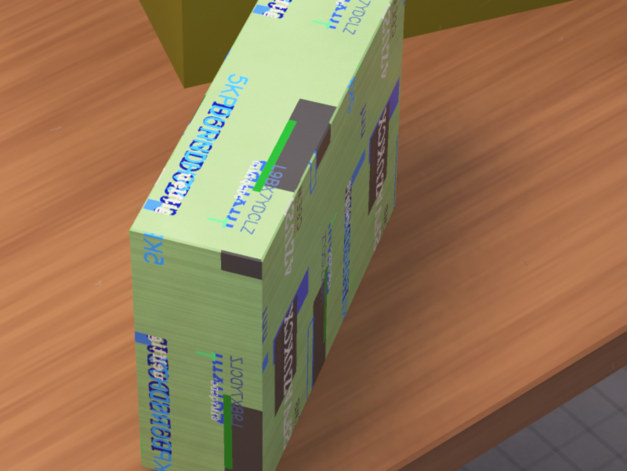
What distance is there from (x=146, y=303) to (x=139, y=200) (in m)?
0.209

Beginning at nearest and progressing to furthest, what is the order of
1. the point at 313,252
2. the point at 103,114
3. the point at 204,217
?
the point at 204,217 → the point at 313,252 → the point at 103,114

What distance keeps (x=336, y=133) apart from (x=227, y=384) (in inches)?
4.71

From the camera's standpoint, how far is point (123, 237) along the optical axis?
4.117 feet

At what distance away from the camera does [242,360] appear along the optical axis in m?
1.076

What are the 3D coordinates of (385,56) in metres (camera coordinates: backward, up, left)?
(-1.169, 0.082, -0.033)

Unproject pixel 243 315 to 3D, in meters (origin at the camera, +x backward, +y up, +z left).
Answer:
(-1.057, -0.033, 0.029)

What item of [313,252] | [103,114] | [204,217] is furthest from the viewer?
[103,114]

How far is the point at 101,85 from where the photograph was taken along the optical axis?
1.339m

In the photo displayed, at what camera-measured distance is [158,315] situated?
42.30 inches

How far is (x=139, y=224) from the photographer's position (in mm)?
1047

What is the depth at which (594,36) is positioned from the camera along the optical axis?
137.3cm

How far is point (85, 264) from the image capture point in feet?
4.070

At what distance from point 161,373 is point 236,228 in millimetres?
89

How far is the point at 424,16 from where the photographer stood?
136.4 centimetres

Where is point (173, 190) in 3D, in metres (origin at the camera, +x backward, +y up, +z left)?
(-1.062, 0.019, 0.058)

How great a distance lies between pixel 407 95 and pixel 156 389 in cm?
29.3

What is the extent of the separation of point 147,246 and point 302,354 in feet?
0.414

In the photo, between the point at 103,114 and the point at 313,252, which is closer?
the point at 313,252

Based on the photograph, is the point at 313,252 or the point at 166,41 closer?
the point at 313,252

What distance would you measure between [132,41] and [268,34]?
242mm

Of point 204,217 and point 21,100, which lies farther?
point 21,100

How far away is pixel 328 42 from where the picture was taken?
1133 mm
